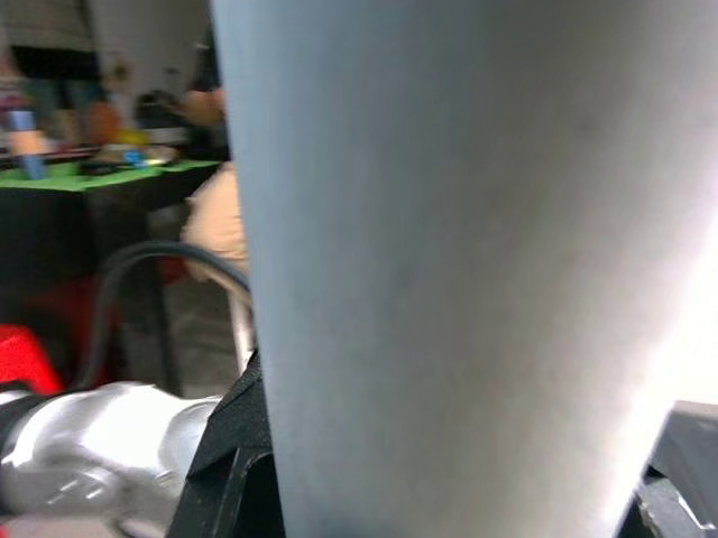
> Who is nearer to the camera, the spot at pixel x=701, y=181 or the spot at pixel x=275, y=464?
The spot at pixel x=701, y=181.
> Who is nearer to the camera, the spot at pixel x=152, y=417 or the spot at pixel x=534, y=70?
The spot at pixel x=534, y=70.
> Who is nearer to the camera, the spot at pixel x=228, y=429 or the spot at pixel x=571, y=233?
The spot at pixel x=571, y=233.
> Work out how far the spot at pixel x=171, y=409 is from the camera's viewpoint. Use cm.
Around 22.5 centimeters.
